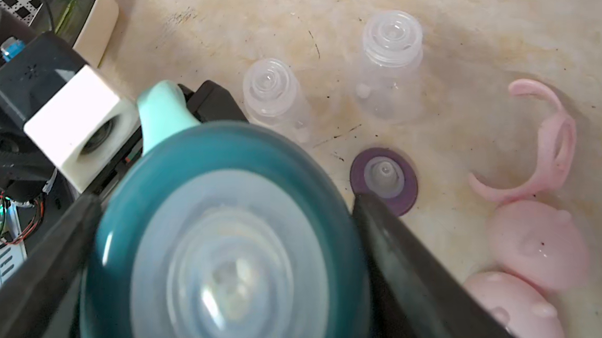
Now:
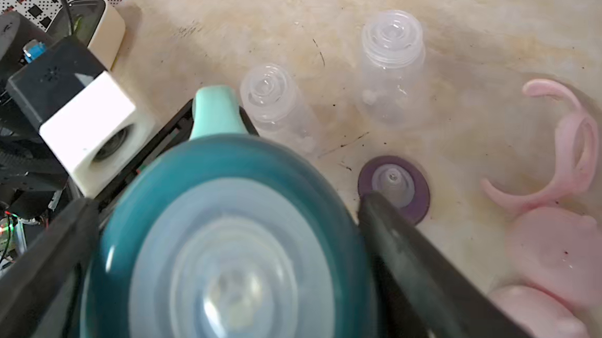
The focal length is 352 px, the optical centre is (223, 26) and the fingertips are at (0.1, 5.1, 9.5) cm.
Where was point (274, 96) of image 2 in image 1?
[276, 91]
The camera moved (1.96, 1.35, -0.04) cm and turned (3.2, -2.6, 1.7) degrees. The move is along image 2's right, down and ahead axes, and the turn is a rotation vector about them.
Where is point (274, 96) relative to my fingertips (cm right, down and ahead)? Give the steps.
Same point in image 1: (276, 91)
Lens distortion: small
Without the rotation = (276, 91) rotated by (-3.2, 2.6, -1.7) degrees = (295, 110)
Parallax in x = 295 - 274 = 21 px
Pixels from centre = 295 - 223 = 72 px
Depth = (focal length · move right - pixels from centre · move ahead) / parallax = (352 · 1.96 - 72 · (-0.04)) / 21 = (689.92 - (-2.88)) / 21 = 692.8 / 21 = 33.0 cm
Right of the camera ≈ 4.9 cm
Down from the camera ≈ 6.2 cm
Offset = (right, down, depth) - fingertips = (4.9, 6.2, 33.0) - (0.1, 5.1, 9.5) = (4.8, 1.1, 23.5) cm
Between the fingers? no
